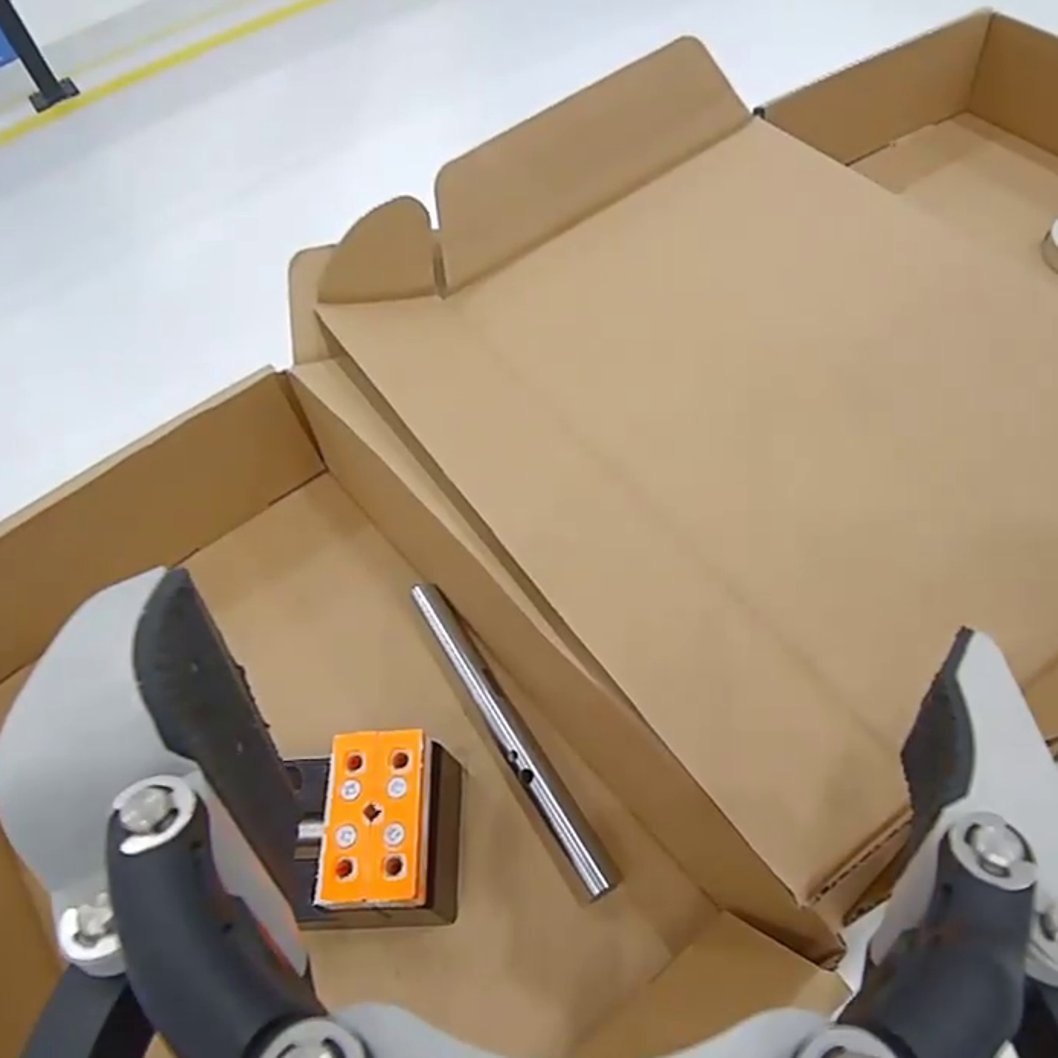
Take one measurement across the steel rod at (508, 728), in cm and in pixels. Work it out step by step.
Actual size ≈ 15.0 cm
Edge pixels: (426, 584), (603, 894)
Size in pixels = √((603 − 426)² + (894 − 584)²) = 357 px
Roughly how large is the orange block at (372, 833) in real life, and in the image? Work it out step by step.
Actual size ≈ 5.7 cm
Edge pixels: (372, 909), (374, 731)
Size in pixels = √((374 − 372)² + (909 − 731)²) = 178 px
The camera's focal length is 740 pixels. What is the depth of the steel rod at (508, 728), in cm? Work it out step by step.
Distance from the camera = focal length × actual size / size in pixels = 740 × 15.0 / 357 = 31.1 cm
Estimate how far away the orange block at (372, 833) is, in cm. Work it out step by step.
Distance from the camera = focal length × actual size / size in pixels = 740 × 5.7 / 178 = 23.7 cm
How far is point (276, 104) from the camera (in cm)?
199.2
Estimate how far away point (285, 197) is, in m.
1.755
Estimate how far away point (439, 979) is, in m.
0.254
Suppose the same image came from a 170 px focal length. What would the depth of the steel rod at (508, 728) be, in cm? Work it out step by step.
Distance from the camera = focal length × actual size / size in pixels = 170 × 15.0 / 357 = 7.1 cm
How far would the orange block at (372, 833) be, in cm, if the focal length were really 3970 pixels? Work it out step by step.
Distance from the camera = focal length × actual size / size in pixels = 3970 × 5.7 / 178 = 127.1 cm
